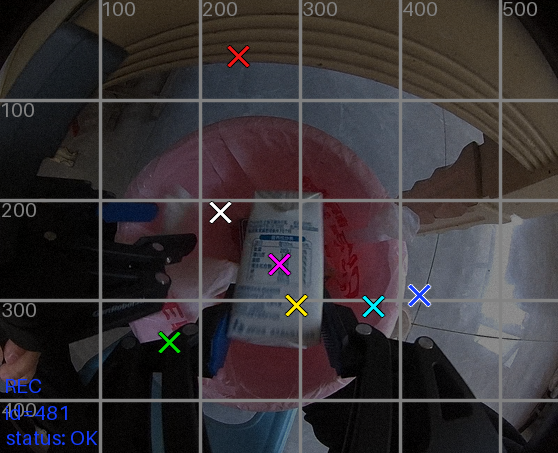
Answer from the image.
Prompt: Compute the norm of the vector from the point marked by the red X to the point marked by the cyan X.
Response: around 19.3cm

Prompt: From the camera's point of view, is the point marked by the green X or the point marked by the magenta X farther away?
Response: the point marked by the magenta X

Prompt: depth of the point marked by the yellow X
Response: around 8.6cm

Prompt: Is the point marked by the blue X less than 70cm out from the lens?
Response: yep

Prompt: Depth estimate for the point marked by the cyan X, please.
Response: around 15.5cm

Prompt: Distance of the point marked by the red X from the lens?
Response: around 7.8cm

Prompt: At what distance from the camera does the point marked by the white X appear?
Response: around 31.2cm

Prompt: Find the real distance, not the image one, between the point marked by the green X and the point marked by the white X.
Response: around 26.2cm

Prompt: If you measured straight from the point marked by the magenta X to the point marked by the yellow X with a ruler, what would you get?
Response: around 2.0cm

